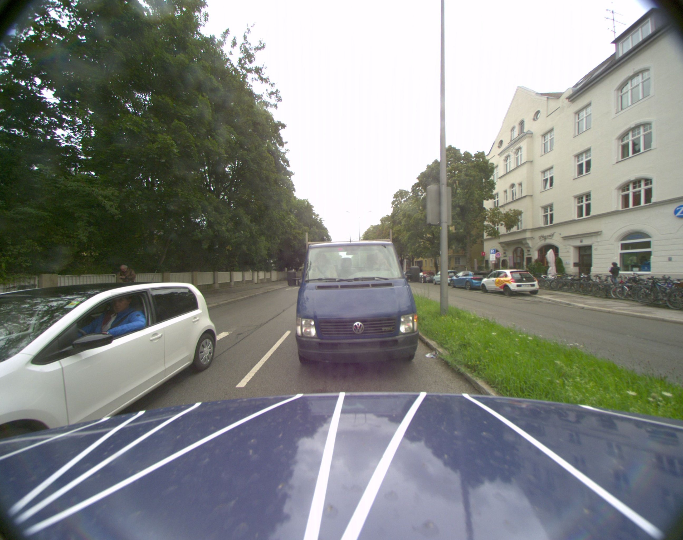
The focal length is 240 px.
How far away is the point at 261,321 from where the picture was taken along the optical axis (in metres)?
8.42

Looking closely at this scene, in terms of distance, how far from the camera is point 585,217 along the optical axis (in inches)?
772

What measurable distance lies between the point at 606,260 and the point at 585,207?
469 cm

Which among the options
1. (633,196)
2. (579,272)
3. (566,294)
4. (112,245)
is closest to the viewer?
(112,245)

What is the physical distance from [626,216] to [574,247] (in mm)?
4298

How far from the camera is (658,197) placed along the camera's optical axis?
48.8 feet

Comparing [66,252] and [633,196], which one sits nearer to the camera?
[66,252]

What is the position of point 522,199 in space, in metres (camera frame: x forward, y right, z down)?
(25.55, 19.10, -7.72)

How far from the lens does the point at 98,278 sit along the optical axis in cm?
1030

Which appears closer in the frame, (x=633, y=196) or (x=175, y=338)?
(x=175, y=338)

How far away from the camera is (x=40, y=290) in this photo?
826 cm

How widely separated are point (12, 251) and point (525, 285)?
21614mm

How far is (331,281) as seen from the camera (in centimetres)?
488

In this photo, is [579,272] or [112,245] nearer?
[112,245]

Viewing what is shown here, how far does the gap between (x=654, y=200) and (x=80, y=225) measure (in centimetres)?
2953

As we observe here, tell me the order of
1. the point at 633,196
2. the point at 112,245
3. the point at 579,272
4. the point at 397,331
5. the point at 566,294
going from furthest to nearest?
the point at 579,272
the point at 633,196
the point at 566,294
the point at 112,245
the point at 397,331

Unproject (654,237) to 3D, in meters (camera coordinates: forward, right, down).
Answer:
(15.11, 19.62, -2.21)

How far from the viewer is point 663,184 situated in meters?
14.7

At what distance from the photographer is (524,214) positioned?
2516 centimetres

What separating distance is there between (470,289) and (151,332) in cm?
1984

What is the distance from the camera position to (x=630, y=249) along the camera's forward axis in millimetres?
16737

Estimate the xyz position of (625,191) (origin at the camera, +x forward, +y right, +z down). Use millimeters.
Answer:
(17025, 20097, -5726)

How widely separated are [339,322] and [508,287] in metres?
14.9
